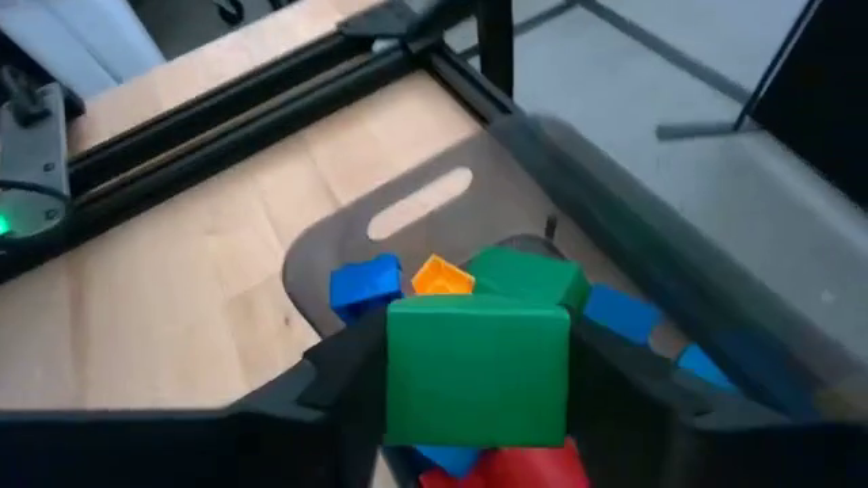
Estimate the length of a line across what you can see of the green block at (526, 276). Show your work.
Physical size ≈ 6.0 cm
Opposite edges: (468, 265), (589, 288)
Size in pixels = √((589 − 468)² + (288 − 265)²) = 123 px
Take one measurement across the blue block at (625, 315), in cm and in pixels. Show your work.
Physical size ≈ 3.0 cm
Opposite edges: (589, 297), (653, 329)
Size in pixels = √((653 − 589)² + (329 − 297)²) = 72 px
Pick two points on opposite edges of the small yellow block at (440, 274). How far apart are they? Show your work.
Physical size ≈ 2.5 cm
Opposite edges: (415, 274), (468, 274)
Size in pixels = 468 − 415 = 53 px
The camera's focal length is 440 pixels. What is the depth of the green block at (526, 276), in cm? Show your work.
Distance from the camera = focal length × physical size ÷ size in pixels = 440 × 6.0 ÷ 123 = 21.5 cm
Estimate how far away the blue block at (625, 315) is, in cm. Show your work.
Distance from the camera = focal length × physical size ÷ size in pixels = 440 × 3.0 ÷ 72 = 18.3 cm
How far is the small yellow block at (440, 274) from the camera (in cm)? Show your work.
Distance from the camera = focal length × physical size ÷ size in pixels = 440 × 2.5 ÷ 53 = 20.8 cm
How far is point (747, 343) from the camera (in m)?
0.174
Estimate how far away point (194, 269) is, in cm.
29.1
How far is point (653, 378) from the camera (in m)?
0.068
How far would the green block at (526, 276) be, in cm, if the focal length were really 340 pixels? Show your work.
Distance from the camera = focal length × physical size ÷ size in pixels = 340 × 6.0 ÷ 123 = 16.6 cm
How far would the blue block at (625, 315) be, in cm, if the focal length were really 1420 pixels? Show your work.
Distance from the camera = focal length × physical size ÷ size in pixels = 1420 × 3.0 ÷ 72 = 59.2 cm
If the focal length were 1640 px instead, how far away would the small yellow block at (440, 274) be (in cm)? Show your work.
Distance from the camera = focal length × physical size ÷ size in pixels = 1640 × 2.5 ÷ 53 = 77.4 cm
